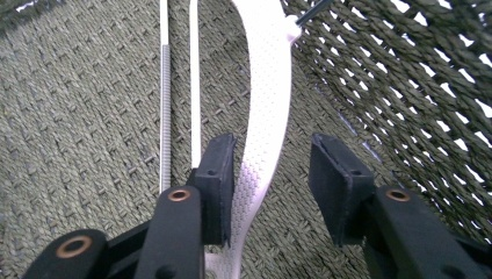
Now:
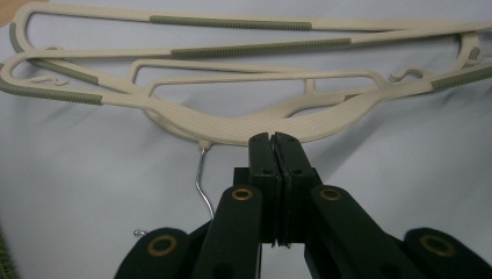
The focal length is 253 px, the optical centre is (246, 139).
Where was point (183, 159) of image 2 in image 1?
out of view
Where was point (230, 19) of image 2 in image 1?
out of view
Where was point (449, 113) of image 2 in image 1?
out of view
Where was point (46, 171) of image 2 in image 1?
out of view
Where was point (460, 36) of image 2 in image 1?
out of view
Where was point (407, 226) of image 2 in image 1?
out of view
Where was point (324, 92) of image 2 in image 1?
out of view
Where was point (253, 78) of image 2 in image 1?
out of view
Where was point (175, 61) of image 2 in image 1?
out of view
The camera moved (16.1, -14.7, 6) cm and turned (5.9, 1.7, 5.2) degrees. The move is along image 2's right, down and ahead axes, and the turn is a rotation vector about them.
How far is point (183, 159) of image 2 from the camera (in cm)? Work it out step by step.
Same point in image 1: out of view, so can't triangulate
Estimated depth: about 18.2 cm
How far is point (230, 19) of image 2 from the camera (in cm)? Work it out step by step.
Same point in image 1: out of view, so can't triangulate
Estimated depth: about 22.8 cm
